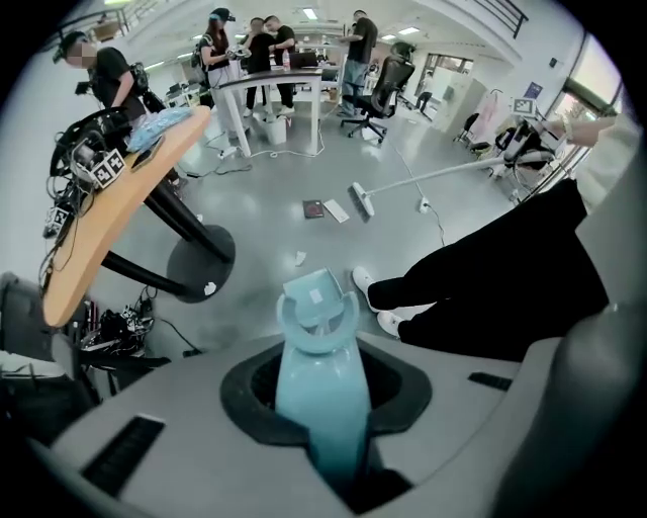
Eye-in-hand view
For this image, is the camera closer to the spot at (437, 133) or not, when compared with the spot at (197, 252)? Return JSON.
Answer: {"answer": false}
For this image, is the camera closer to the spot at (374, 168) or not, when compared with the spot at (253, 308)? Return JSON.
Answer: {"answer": false}
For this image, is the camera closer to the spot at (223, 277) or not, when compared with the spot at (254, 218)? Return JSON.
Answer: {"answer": true}
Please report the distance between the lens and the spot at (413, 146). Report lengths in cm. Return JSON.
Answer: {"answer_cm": 179.6}
